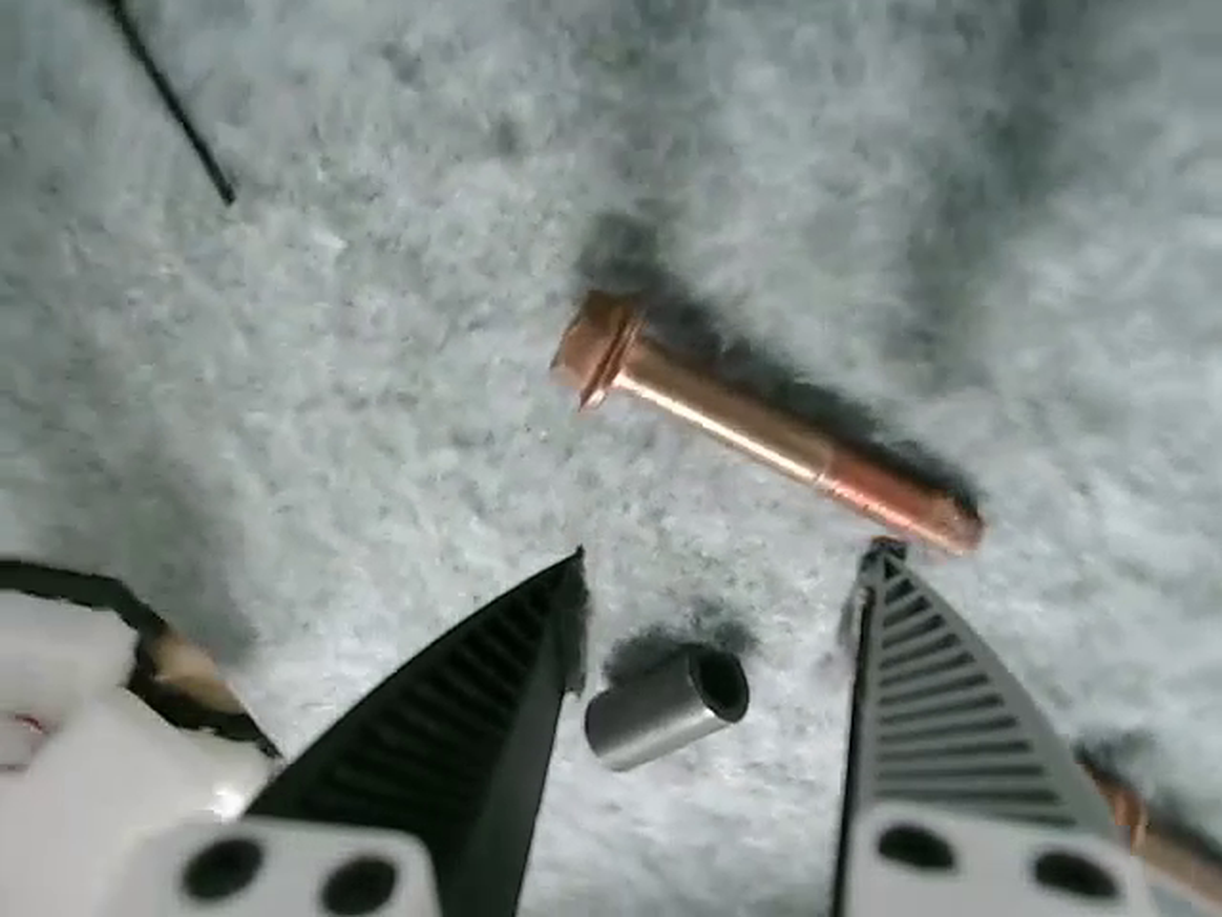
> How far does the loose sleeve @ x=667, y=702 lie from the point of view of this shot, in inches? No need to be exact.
Around 7 inches.
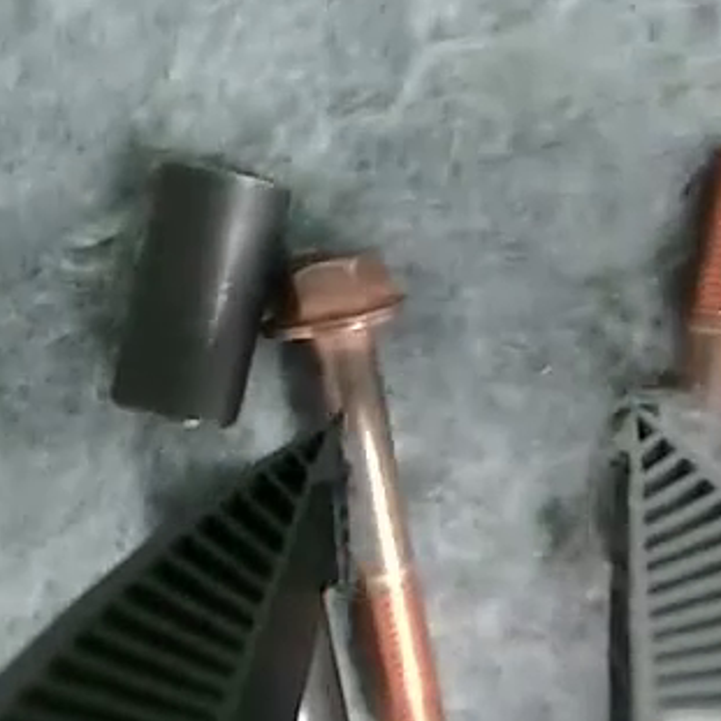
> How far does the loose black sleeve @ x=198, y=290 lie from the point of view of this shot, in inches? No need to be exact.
Around 5 inches.
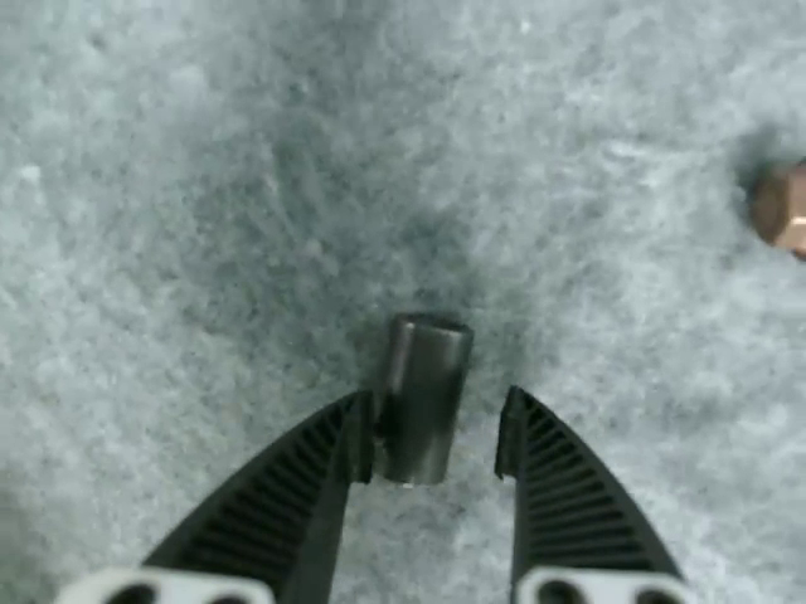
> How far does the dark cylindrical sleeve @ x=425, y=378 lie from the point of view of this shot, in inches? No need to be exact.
Around 5 inches.
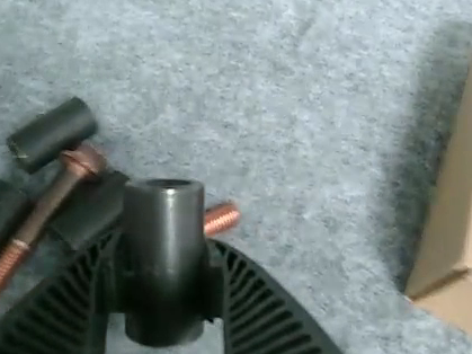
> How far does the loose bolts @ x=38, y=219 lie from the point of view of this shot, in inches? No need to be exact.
Around 7 inches.
